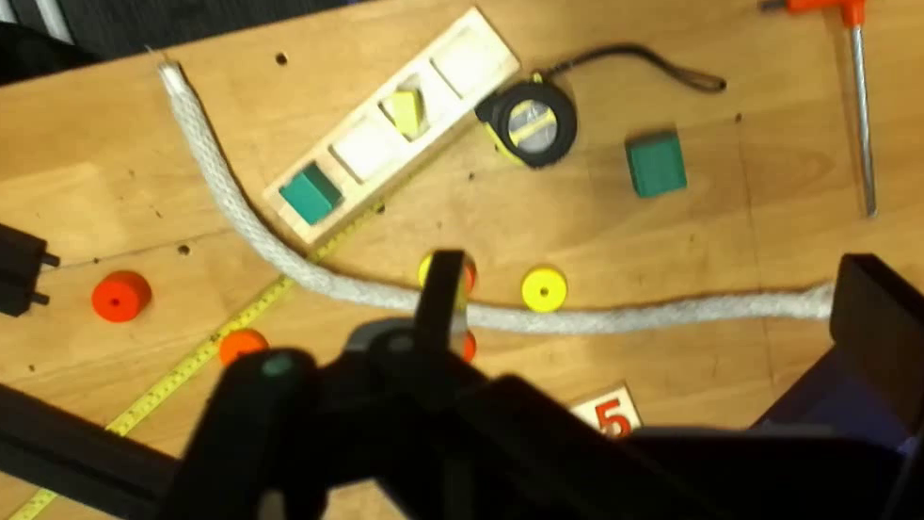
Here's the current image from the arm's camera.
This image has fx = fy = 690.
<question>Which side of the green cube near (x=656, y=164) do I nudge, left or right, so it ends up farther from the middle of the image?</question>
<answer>left</answer>
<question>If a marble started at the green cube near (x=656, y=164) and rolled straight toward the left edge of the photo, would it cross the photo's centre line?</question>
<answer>yes</answer>
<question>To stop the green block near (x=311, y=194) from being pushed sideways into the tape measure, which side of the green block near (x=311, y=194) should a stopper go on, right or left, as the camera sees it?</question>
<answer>right</answer>
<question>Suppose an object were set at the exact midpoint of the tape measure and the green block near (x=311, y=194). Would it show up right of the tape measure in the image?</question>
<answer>no</answer>
